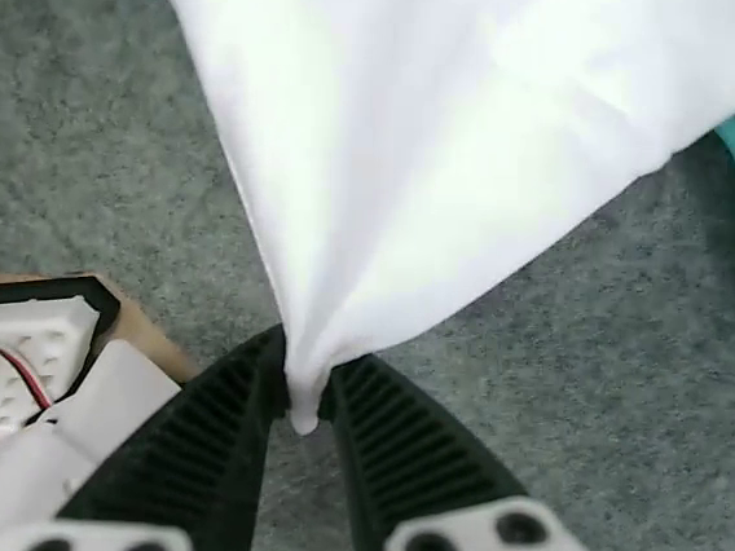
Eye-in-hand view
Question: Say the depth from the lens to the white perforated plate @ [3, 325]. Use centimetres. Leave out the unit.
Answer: 17.8

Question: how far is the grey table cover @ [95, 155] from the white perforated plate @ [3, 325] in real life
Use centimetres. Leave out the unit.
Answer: 6.0

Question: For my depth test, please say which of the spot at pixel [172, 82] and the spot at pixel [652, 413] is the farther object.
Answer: spot at pixel [652, 413]

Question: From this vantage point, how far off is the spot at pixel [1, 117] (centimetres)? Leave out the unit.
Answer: 16.4

